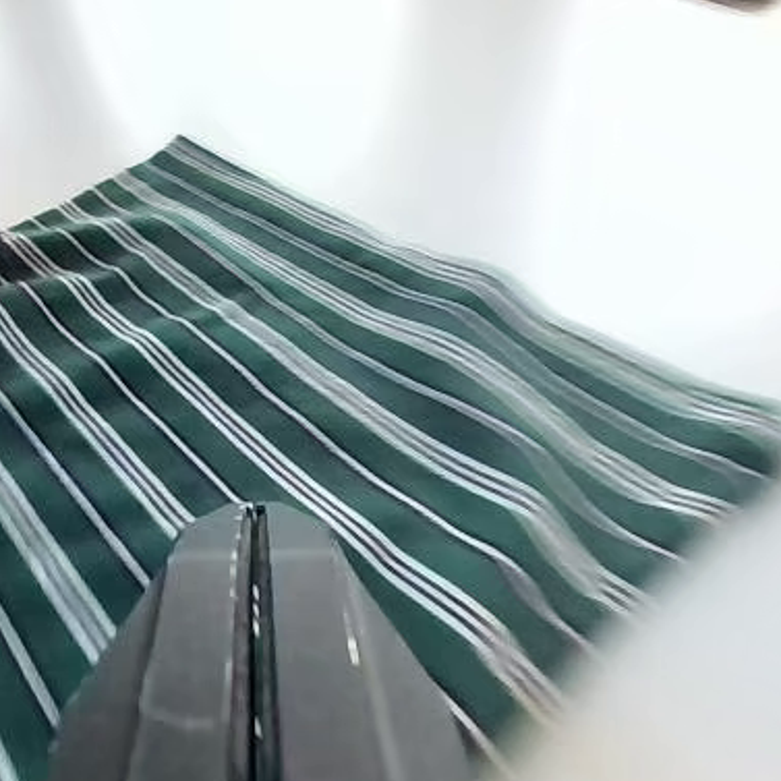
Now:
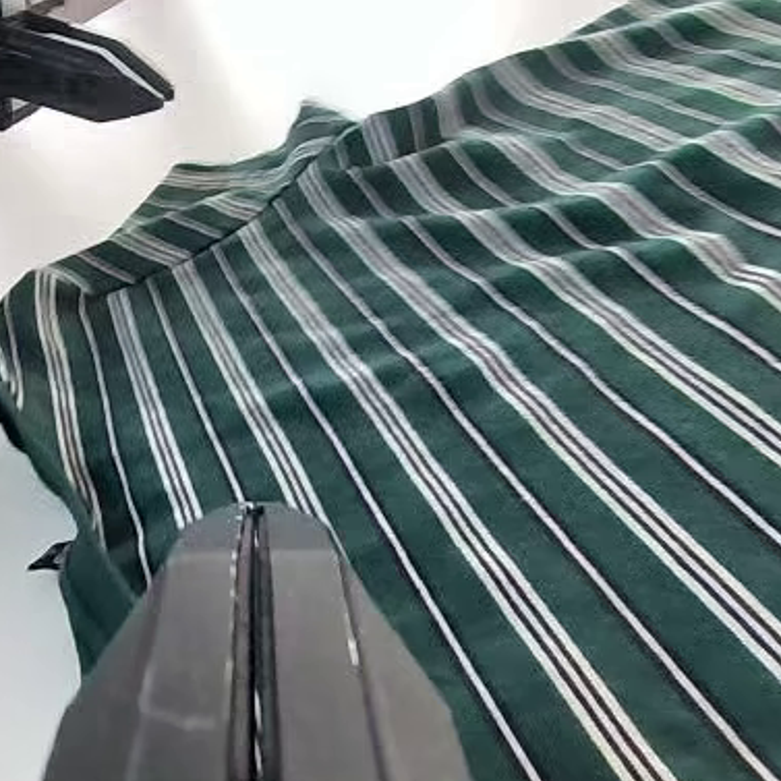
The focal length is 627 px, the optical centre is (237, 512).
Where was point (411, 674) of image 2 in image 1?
on the gripper
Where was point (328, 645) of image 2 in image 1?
on the gripper
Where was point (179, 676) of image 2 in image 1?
on the gripper
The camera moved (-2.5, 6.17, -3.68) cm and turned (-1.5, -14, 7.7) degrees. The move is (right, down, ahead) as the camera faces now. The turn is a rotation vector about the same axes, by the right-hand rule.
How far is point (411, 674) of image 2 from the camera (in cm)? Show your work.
Match in image 1: it moves with the camera, so can't triangulate
Depth by eye ≈ 6.3 cm
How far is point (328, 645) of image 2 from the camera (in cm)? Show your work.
Match in image 1: it moves with the camera, so can't triangulate
Depth by eye ≈ 6.4 cm
